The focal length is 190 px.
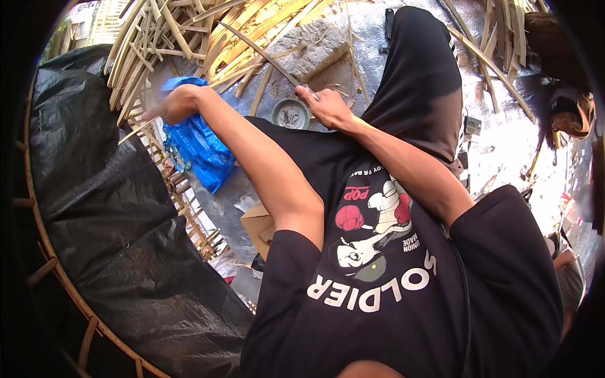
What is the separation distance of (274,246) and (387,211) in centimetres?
18.8

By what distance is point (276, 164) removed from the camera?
276 mm

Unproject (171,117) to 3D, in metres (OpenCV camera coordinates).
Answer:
(-0.243, -0.120, 0.260)

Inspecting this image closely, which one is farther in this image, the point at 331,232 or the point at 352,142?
the point at 352,142

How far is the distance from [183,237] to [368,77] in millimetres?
1462

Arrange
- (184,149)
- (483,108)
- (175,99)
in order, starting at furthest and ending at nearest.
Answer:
(184,149)
(483,108)
(175,99)

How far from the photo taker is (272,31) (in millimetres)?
518

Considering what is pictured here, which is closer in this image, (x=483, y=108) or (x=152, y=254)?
(x=483, y=108)

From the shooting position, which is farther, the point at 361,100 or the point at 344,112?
the point at 361,100

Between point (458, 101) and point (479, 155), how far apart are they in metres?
0.384

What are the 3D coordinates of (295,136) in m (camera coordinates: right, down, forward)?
(-0.033, -0.115, 0.445)

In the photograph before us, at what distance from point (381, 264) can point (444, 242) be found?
8.6cm

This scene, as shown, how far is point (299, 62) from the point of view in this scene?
0.460 metres

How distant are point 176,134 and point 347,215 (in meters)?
0.922

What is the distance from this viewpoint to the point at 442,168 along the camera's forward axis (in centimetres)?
24.8

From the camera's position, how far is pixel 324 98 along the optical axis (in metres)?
0.377

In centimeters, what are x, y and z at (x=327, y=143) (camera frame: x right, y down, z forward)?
(4.1, -9.4, 42.7)

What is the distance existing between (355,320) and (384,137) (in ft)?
0.955

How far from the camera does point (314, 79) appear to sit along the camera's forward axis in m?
0.550

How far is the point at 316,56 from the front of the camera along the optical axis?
17.23 inches

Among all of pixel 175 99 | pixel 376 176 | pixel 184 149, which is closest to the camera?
pixel 175 99

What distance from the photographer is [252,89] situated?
62.0 cm

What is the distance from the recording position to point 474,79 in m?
0.370
